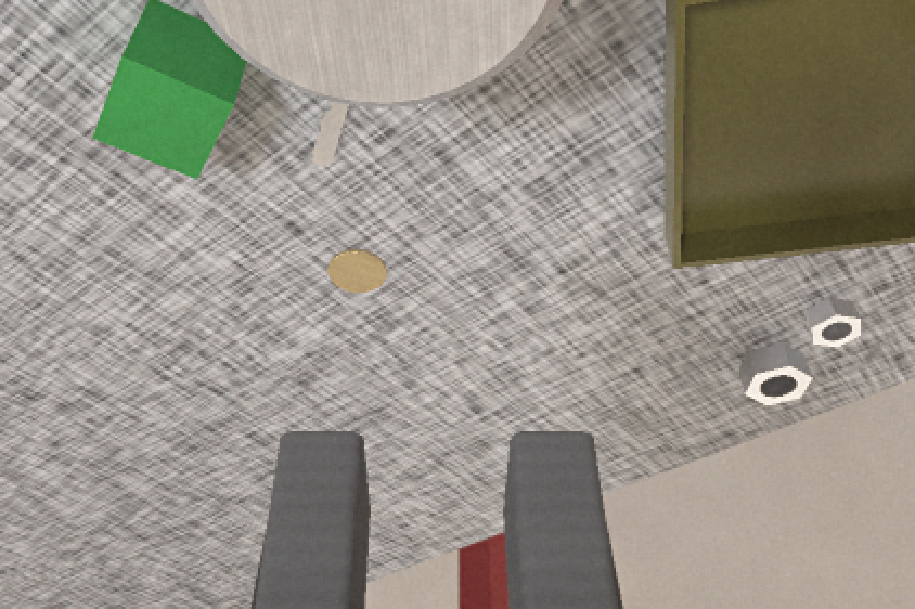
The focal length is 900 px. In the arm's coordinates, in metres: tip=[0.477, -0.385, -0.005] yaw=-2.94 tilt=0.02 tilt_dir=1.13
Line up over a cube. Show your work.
Cube: at (170, 89)
Spot straight below the gripper: (442, 87)
Error right in the picture ≈ -0.081 m
Error up in the picture ≈ -0.054 m
Picture right, in the arm's axes = (cos(yaw), sin(yaw)) = (cos(-2.94), sin(-2.94)) = (-0.980, -0.200)
Picture up, in the arm's axes = (-sin(yaw), cos(yaw)) = (0.200, -0.980)
Move = error right × picture right + error up × picture up = -0.081 × (-0.980, -0.200) + (-0.054) × (0.200, -0.980) = (0.069, 0.069) m
Goal = tip + move = (0.477, -0.385) + (0.069, 0.069) = (0.546, -0.316) m
Distance to move = √(0.069² + 0.069²) = 0.098 m
Lined up before the move (within 0.02 m)? 0.098 ≥ 0.02, so no
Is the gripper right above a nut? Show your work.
Nut: at (833, 321)
Spot straight below the gripper: (442, 87)
Error right in the picture ≈ 0.164 m
Error up in the picture ≈ -0.183 m
Picture right, in the arm's axes = (cos(yaw), sin(yaw)) = (cos(-2.94), sin(-2.94)) = (-0.980, -0.200)
Picture up, in the arm's axes = (-sin(yaw), cos(yaw)) = (0.200, -0.980)
Move = error right × picture right + error up × picture up = 0.164 × (-0.980, -0.200) + (-0.183) × (0.200, -0.980) = (-0.197, 0.147) m
Goal = tip + move = (0.477, -0.385) + (-0.197, 0.147) = (0.280, -0.238) m
Distance to move = √((-0.197)² + 0.147²) = 0.246 m
Lined up (within 0.02 m)? 0.246 ≥ 0.02, so no
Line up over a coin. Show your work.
Coin: at (356, 269)
Spot straight below the gripper: (442, 87)
Error right in the picture ≈ -0.036 m
Error up in the picture ≈ -0.164 m
Picture right, in the arm's axes = (cos(yaw), sin(yaw)) = (cos(-2.94), sin(-2.94)) = (-0.980, -0.200)
Picture up, in the arm's axes = (-sin(yaw), cos(yaw)) = (0.200, -0.980)
Move = error right × picture right + error up × picture up = -0.036 × (-0.980, -0.200) + (-0.164) × (0.200, -0.980) = (0.002, 0.168) m
Goal = tip + move = (0.477, -0.385) + (0.002, 0.168) = (0.479, -0.217) m
Distance to move = √(0.002² + 0.168²) = 0.168 m
Lined up before the move (within 0.02 m)? 0.168 ≥ 0.02, so no
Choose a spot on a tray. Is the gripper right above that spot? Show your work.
Tray: at (835, 87)
Spot straight below the gripper: (442, 87)
Error right in the picture ≈ 0.131 m
Error up in the picture ≈ -0.073 m
Picture right, in the arm's axes = (cos(yaw), sin(yaw)) = (cos(-2.94), sin(-2.94)) = (-0.980, -0.200)
Picture up, in the arm's axes = (-sin(yaw), cos(yaw)) = (0.200, -0.980)
Move = error right × picture right + error up × picture up = 0.131 × (-0.980, -0.200) + (-0.073) × (0.200, -0.980) = (-0.143, 0.045) m
Goal = tip + move = (0.477, -0.385) + (-0.143, 0.045) = (0.334, -0.340) m
Distance to move = √((-0.143)² + 0.045²) = 0.150 m
Lined up (within 0.02 m)? 0.150 ≥ 0.02, so no
